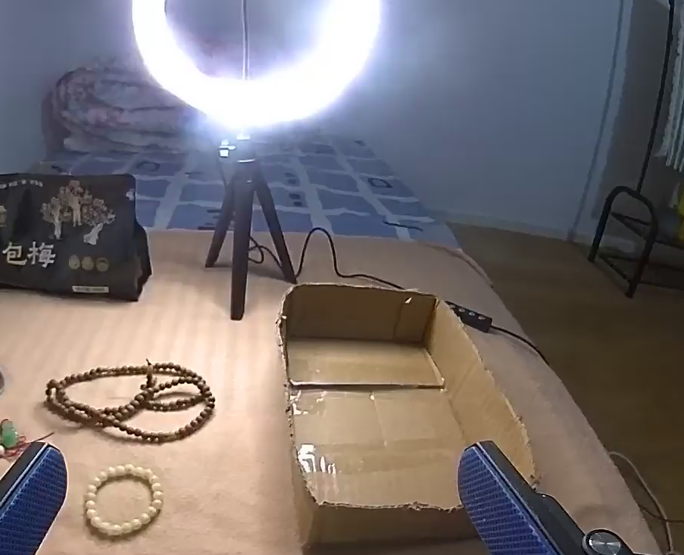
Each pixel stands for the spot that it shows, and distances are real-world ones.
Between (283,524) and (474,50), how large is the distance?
1831mm

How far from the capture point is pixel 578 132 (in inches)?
73.30

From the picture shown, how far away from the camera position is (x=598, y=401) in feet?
3.389

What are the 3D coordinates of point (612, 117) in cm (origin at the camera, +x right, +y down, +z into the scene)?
(129.7, -75.3, 184.1)

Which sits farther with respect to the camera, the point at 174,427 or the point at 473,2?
the point at 473,2

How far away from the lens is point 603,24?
5.358ft

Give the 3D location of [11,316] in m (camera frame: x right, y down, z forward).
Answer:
(-0.370, 0.040, 0.430)

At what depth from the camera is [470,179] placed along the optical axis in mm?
1911

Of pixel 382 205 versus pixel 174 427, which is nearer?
pixel 174 427

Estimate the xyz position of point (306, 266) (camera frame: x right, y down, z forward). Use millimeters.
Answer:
(-50, -15, 653)

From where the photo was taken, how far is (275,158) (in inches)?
48.59

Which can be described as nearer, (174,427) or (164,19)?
(174,427)

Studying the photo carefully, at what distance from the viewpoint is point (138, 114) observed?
3.701ft

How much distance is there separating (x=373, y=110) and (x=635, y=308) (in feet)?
4.129

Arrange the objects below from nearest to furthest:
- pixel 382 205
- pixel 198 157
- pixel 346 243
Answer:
1. pixel 346 243
2. pixel 382 205
3. pixel 198 157

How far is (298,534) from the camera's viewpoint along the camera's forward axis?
11.11 inches

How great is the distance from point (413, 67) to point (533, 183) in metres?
0.750

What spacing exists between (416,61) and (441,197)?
22.66 inches

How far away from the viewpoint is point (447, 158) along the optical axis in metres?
1.855

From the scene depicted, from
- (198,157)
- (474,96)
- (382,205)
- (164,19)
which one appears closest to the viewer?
(164,19)

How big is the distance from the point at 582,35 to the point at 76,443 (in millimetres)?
2217

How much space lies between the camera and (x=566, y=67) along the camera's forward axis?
1.716 meters

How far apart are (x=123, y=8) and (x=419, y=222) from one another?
130.8cm
